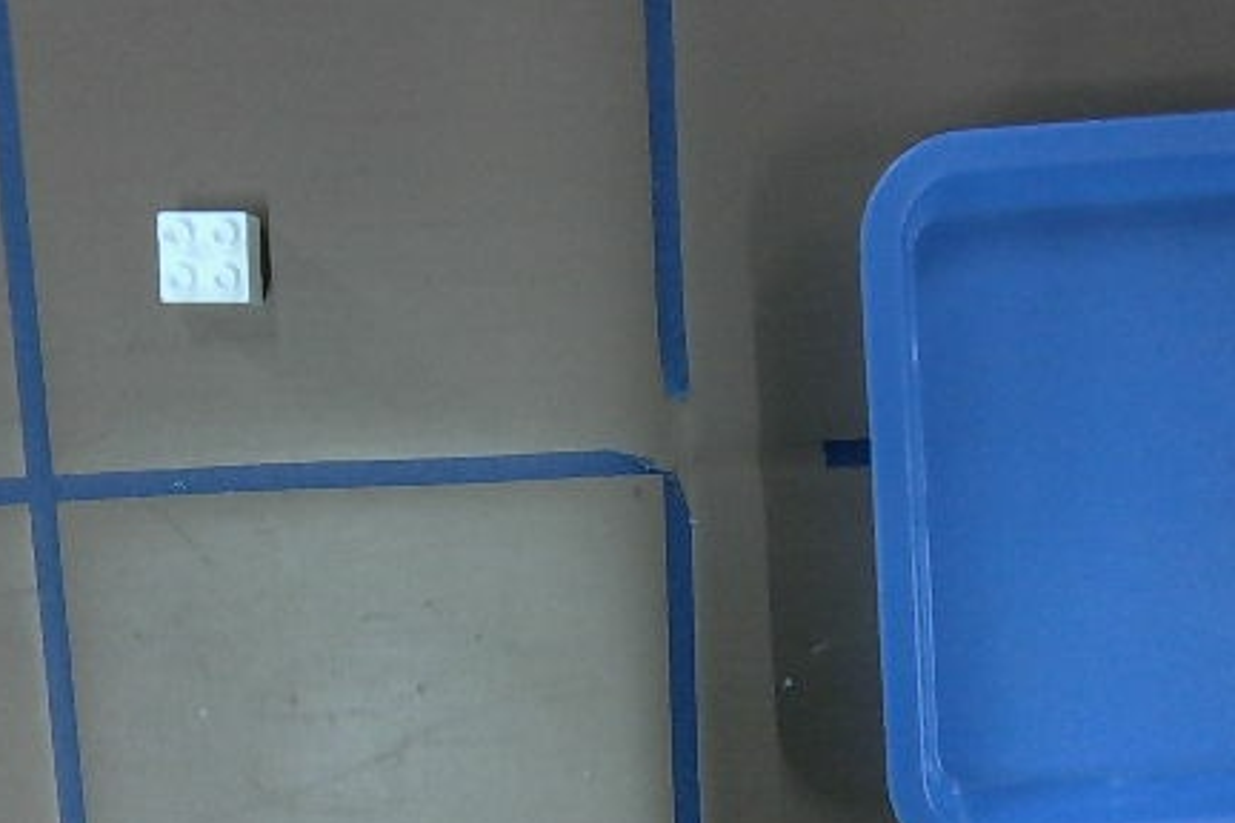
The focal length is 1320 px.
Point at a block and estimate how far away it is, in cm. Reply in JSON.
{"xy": [207, 250], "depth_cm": 47.2}
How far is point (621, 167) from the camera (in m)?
0.481
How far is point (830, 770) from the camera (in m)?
0.512
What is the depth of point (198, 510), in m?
0.498
